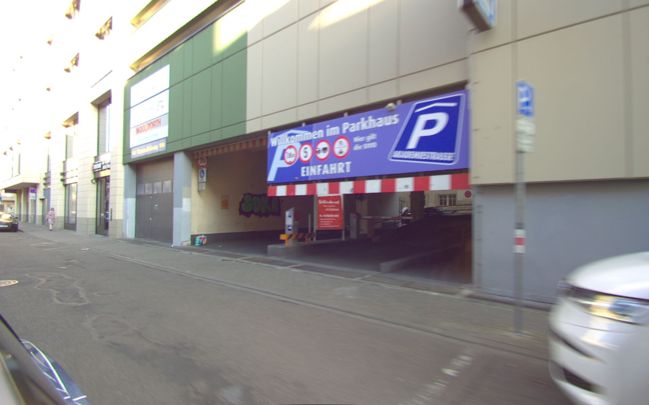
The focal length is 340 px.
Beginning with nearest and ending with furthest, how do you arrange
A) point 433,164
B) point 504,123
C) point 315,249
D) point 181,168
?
point 504,123, point 433,164, point 315,249, point 181,168

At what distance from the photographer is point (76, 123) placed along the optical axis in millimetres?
26553

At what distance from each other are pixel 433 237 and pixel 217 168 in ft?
33.8

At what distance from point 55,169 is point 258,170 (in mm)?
21038

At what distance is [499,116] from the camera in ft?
19.7

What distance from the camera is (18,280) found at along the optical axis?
24.3 feet

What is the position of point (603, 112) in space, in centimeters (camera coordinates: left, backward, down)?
(-426, -507, -130)

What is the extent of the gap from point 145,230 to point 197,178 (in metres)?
5.05

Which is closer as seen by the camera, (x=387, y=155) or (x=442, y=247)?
(x=387, y=155)

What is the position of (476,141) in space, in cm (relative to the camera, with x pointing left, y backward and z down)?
(-289, -622, -107)

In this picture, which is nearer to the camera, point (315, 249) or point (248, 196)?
point (315, 249)

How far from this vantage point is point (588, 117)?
5.16 metres

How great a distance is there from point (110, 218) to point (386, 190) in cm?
1719

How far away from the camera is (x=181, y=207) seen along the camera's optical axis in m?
14.0

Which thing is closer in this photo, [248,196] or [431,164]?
[431,164]

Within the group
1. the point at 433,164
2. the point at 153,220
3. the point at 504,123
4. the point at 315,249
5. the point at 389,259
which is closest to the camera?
the point at 504,123

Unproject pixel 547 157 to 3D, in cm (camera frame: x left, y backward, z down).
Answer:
(-372, -550, -70)

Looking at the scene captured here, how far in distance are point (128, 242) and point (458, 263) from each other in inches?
580

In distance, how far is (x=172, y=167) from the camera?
1563 cm

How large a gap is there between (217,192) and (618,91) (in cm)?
1405

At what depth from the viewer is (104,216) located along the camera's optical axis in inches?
875

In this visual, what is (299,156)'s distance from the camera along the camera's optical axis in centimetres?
949

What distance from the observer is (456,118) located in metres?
6.63
